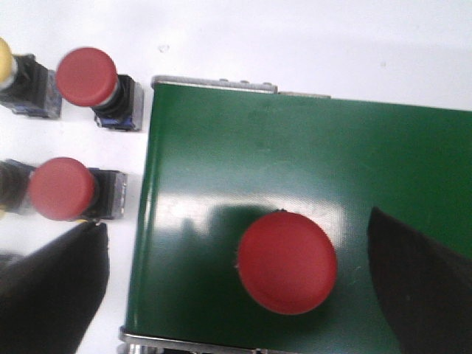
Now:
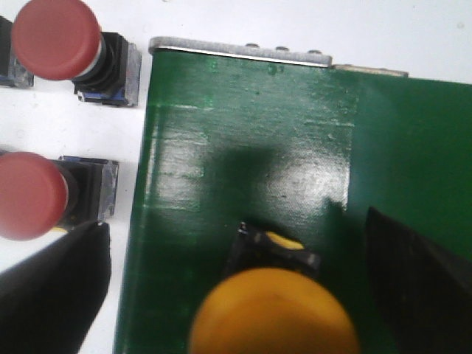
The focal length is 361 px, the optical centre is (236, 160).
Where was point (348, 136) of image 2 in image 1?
[292, 142]
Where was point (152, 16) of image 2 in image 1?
[153, 62]
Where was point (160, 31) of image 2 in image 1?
[159, 71]
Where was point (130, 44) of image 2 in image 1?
[136, 83]
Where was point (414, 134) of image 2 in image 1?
[337, 139]
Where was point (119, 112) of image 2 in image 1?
[127, 135]
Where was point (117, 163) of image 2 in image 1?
[126, 175]
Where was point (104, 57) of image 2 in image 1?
[118, 92]
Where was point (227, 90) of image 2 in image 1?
[206, 112]
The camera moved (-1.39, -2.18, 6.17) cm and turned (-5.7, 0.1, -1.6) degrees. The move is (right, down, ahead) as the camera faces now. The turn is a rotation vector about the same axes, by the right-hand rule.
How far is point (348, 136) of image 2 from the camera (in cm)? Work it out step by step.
Match in image 1: (292, 142)
Lens distortion: small
With the camera's turn undone = (292, 142) rotated by (5.7, -0.1, 1.6) degrees = (293, 107)
Disparity in x = 293 − 348 = -55 px
Pixels from centre = 293 − 236 = 57 px
Depth = (focal length × move right − pixels from centre × move ahead) ÷ disparity = (361 × (-1.39) − 57 × 6.17) ÷ (-55) = (-501.79 − 351.69) ÷ (-55) = -853.48 ÷ (-55) = 15.5 cm
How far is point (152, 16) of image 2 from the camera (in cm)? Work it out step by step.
Match in image 1: (153, 62)
Lens distortion: small
With the camera's turn undone = (153, 62) rotated by (5.7, -0.1, 1.6) degrees = (153, 20)
Disparity in y = 20 − 16 = 4 px, too small to triangulate
Depth ≈ 23.1 cm
